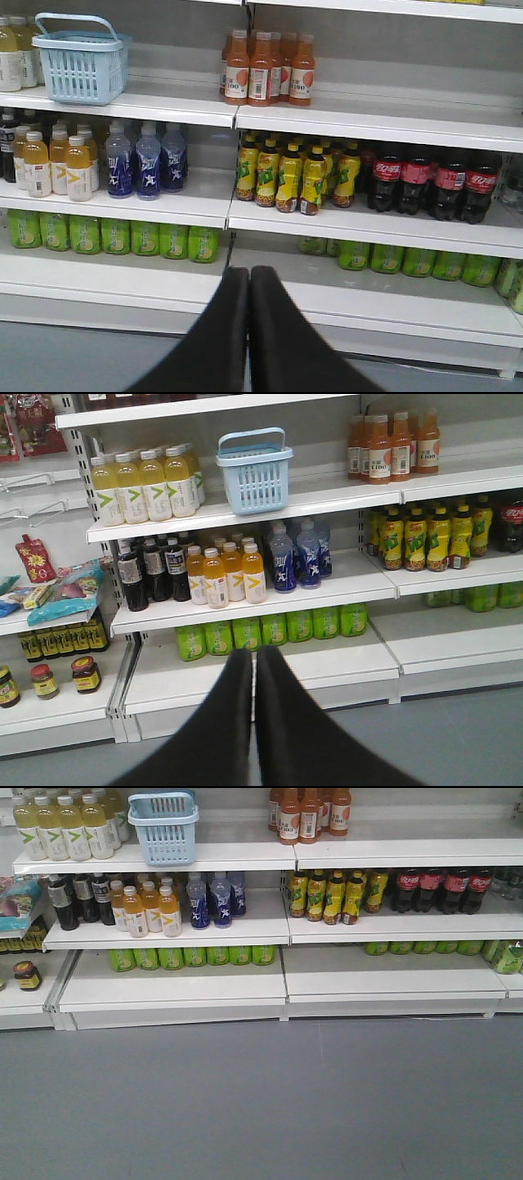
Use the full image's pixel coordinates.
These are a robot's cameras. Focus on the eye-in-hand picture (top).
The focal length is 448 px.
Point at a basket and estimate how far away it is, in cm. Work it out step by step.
Location: (80, 65)
Endpoints: (39, 58), (128, 62)
Apparent size = √((128 − 39)² + (62 − 58)²) = 89 px
Actual size ≈ 23.8 cm
Distance = focal length × actual size / apparent size = 448 × 23.8 / 89 = 119.8 cm
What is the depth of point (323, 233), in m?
1.261
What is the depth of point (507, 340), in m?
1.282
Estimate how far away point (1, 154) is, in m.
1.383
